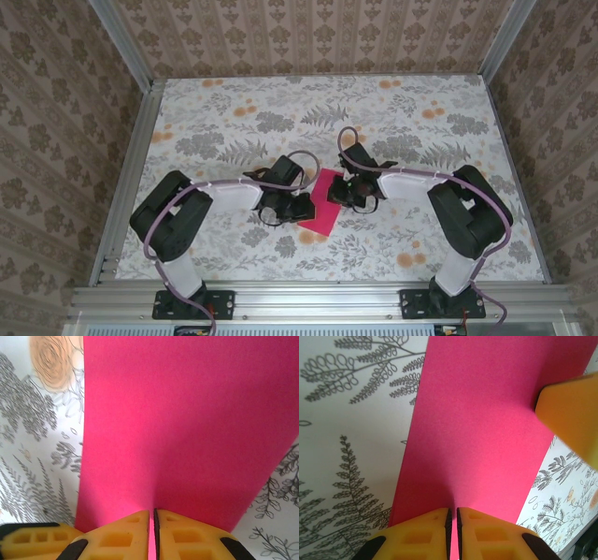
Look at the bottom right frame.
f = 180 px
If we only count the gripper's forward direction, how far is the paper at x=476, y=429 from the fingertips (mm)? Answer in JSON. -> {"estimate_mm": 11}
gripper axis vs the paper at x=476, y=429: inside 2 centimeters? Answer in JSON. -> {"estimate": false}
